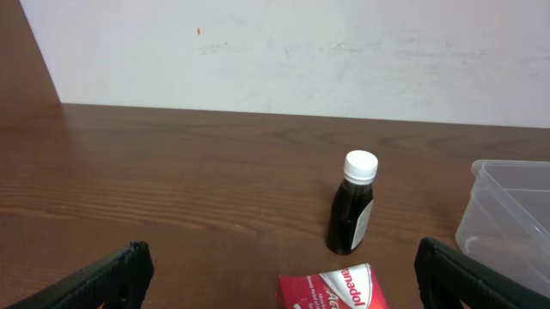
The white cap has a width of 3 centimetres.
From where the picture was taken, the red box is about 23 centimetres away.
The red box located at (333, 290) and the white cap located at (361, 166) are 11 centimetres apart.
Seen from the camera, the white cap lies at a depth of 25 centimetres.
